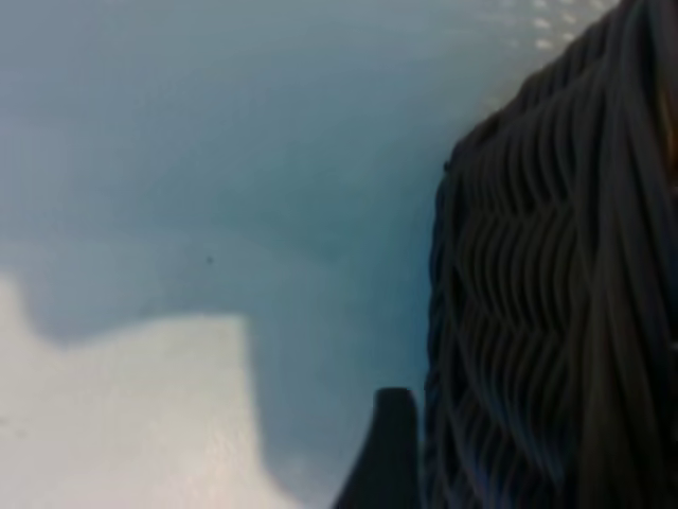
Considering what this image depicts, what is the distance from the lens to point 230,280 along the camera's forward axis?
0.519 ft

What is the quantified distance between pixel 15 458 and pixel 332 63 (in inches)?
5.46

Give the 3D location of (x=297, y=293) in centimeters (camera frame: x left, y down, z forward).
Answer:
(1.5, 1.6, 16.5)

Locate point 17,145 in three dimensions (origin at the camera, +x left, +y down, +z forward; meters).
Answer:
(0.081, -0.023, 0.136)

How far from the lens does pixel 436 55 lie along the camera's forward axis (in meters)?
0.17

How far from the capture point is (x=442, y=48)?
0.17m

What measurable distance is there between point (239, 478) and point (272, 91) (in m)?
0.12

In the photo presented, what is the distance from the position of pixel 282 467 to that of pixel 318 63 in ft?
0.41

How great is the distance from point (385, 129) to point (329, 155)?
0.02m

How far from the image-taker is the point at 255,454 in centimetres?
17.0

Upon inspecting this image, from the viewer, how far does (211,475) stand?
0.547 ft

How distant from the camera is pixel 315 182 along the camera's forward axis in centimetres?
16.2

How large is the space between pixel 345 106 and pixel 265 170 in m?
0.03

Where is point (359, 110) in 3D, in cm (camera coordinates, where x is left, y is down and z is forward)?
(-0.4, -3.9, 16.4)

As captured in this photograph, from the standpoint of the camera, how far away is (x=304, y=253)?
0.540ft

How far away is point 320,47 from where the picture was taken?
0.16 meters

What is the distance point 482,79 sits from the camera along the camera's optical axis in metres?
0.17

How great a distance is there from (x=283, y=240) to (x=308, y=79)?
47 millimetres
